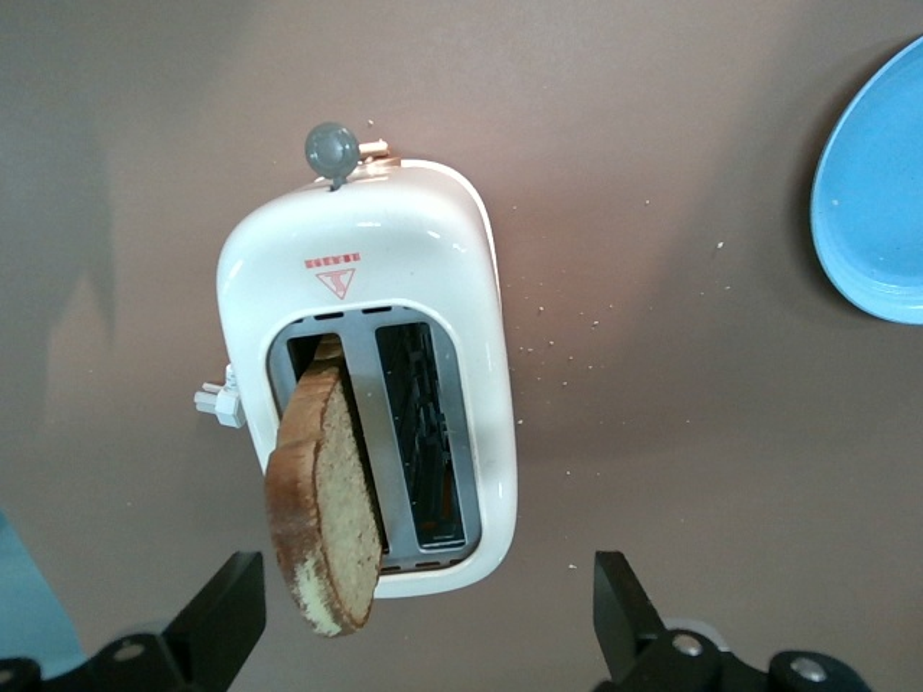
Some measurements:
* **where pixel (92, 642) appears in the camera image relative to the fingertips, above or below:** Below.
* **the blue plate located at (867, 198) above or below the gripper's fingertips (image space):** Above.
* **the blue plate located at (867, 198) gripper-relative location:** 28.8 centimeters right, 14.9 centimeters up, 23.4 centimeters forward.
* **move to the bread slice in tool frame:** 4.6 centimeters left, 0.1 centimeters up, 5.1 centimeters forward.
